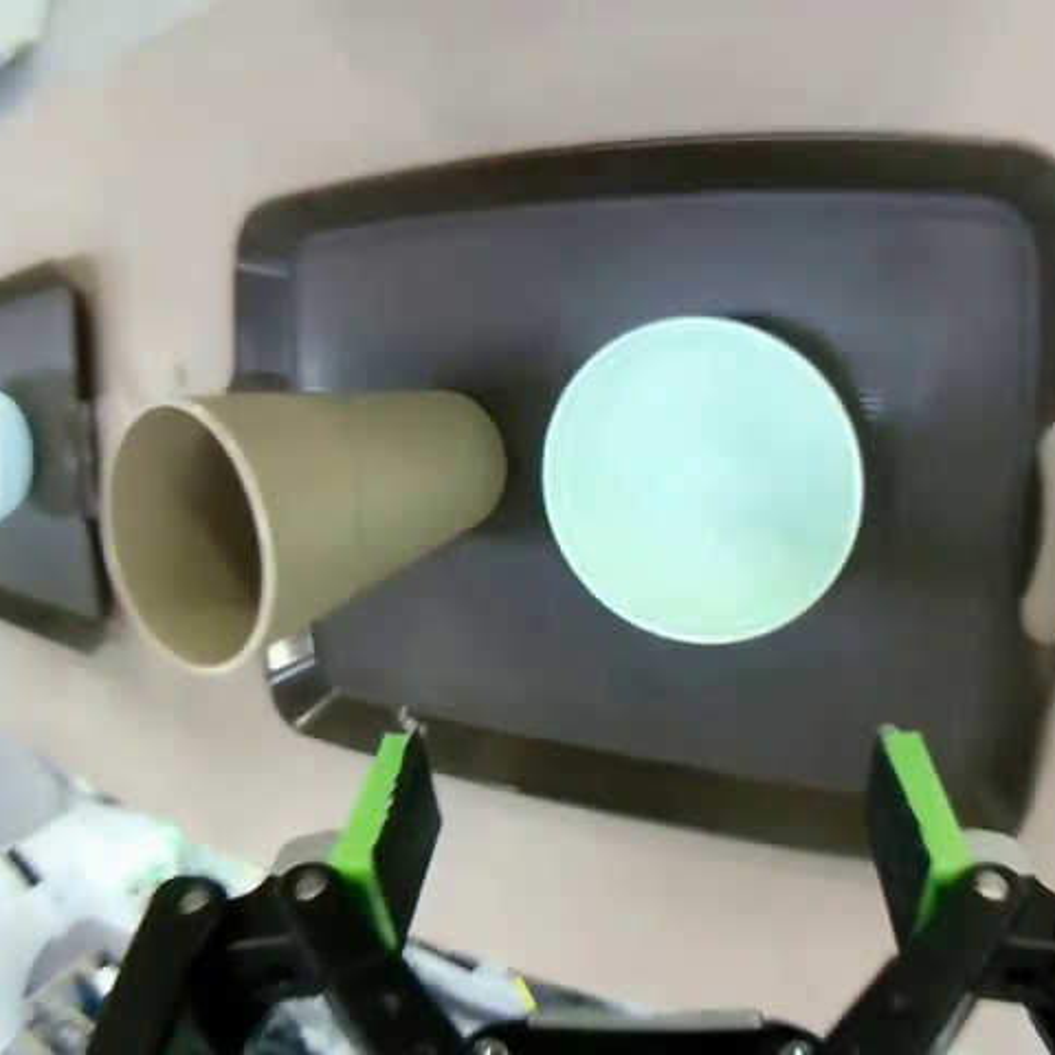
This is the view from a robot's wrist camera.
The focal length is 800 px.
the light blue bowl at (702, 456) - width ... 0.11 m
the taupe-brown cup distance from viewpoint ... 0.20 m
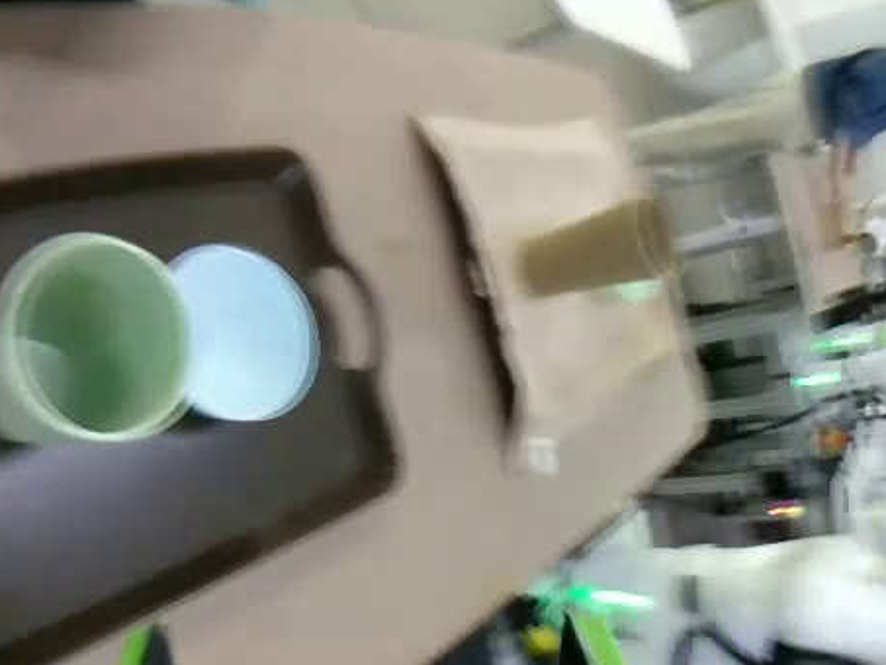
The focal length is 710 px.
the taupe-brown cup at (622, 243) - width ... 0.07 m
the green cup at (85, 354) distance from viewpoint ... 0.38 m
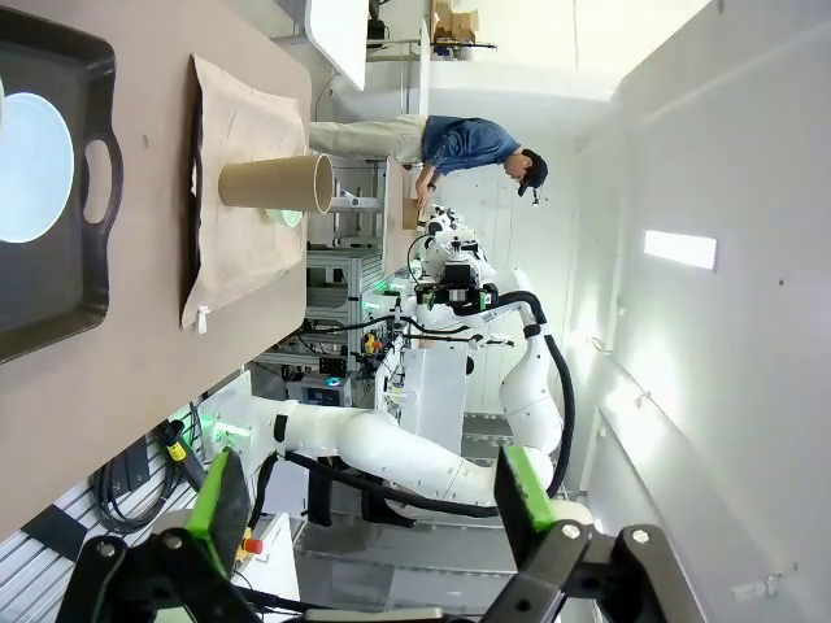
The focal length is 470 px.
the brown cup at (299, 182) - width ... 0.07 m
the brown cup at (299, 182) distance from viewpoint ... 0.62 m
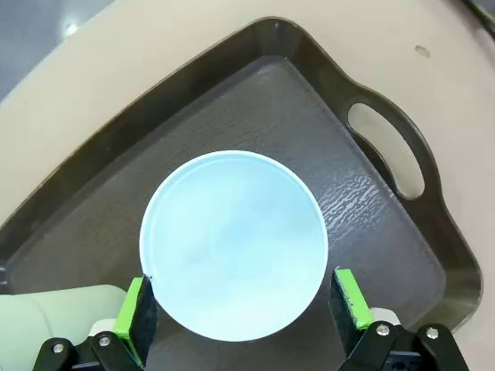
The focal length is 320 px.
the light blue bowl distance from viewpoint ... 0.19 m
